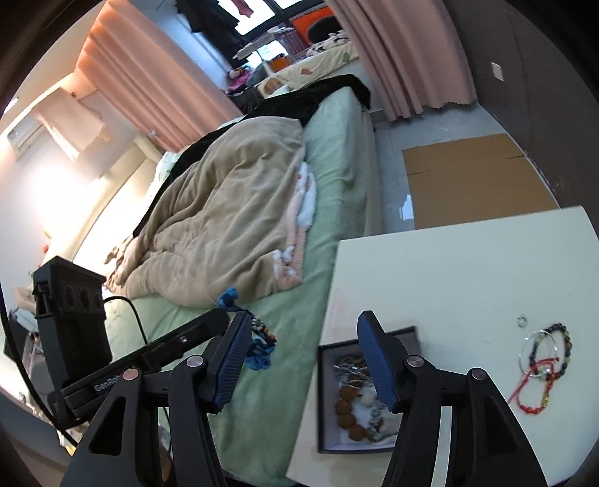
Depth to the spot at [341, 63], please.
110.3 cm

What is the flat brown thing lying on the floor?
A piece of cardboard

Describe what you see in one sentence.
A bedroom with a bed covered in rumpled bedding, beside a pale table holding an open box and some bracelets, with black gripper fingers in the foreground.

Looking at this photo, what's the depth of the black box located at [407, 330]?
19.1 cm

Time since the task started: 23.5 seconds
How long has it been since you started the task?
23.5 seconds

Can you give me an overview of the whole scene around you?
My black gripper fingers are in front of a pale tabletop with an open dark-edged box of beaded items and a few bracelets lying beside it. Next to the table is a bed with a green sheet and a heaped beige blanket. Pink curtains hang further back, and a flat piece of brown cardboard lies on the floor.

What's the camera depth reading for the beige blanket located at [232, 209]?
50.8 cm

